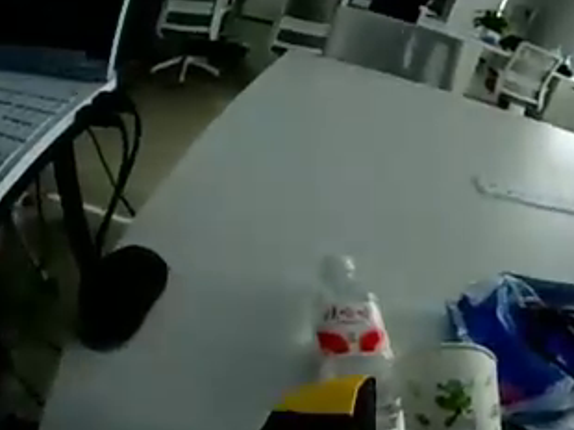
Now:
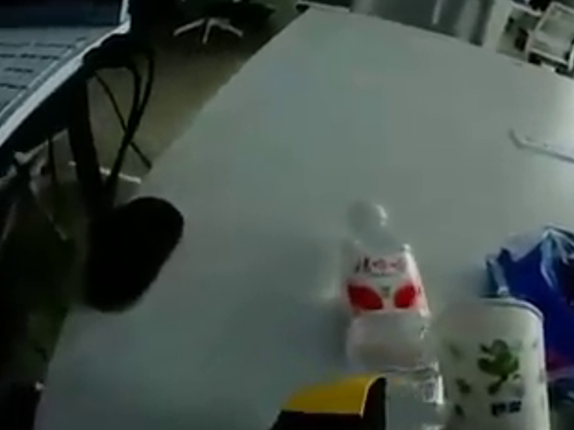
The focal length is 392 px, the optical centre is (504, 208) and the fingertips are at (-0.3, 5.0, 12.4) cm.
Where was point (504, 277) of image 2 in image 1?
[463, 320]
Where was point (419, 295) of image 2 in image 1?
[382, 340]
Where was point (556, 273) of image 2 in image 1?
[512, 316]
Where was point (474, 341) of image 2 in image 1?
[432, 381]
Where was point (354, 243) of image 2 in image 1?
[324, 293]
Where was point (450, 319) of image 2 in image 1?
[411, 361]
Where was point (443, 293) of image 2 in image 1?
[406, 337]
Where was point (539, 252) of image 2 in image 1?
[495, 298]
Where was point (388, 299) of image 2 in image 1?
[354, 344]
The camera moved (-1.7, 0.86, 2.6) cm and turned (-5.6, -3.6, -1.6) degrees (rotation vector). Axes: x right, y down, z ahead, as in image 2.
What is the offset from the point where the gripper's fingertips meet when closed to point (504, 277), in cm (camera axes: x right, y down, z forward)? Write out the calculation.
In image 1: (463, 320)
Lens distortion: too large to triangulate
Depth by eye ≈ 32.6 cm
Right of the camera = (x - centre x) × depth / focal length = (504 - 504) × 32.6 / 392 = 0.0 cm
Down from the camera = (y - centre y) × depth / focal length = (277 - 208) × 32.6 / 392 = 5.7 cm
Offset = (right, down, depth) - fingertips = (0.0, 5.7, 32.6) - (-0.3, 5.0, 12.4) = (0.3, 0.7, 20.2) cm
Between the fingers? no
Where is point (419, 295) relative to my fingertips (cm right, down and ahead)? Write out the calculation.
In image 1: (382, 340)
Lens distortion: too large to triangulate
Depth by eye ≈ 23.0 cm
Right of the camera ≈ -5.1 cm
Down from the camera ≈ 5.3 cm
Offset = (right, down, depth) - fingertips = (-5.1, 5.3, 23.0) - (-0.3, 5.0, 12.4) = (-4.8, 0.3, 10.6) cm
Between the fingers? no
